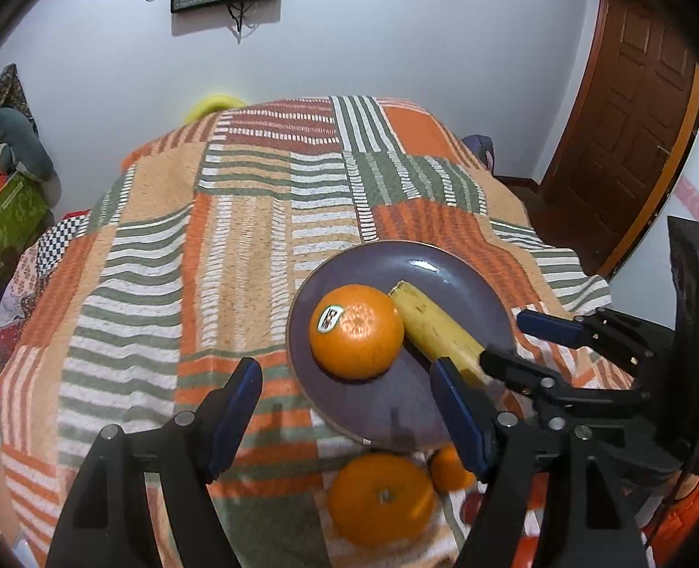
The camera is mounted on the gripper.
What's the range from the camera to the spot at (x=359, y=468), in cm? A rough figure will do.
Its depth is about 14 cm.

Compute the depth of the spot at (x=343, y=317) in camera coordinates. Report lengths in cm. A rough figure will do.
Roughly 18 cm from the viewpoint.

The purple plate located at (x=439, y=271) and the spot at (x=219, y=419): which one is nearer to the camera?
I'd say the spot at (x=219, y=419).

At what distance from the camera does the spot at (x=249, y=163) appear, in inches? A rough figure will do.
Approximately 13 in.

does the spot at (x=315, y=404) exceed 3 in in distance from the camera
yep

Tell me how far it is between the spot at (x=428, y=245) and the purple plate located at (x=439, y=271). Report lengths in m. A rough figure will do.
Estimated: 0.03 m.

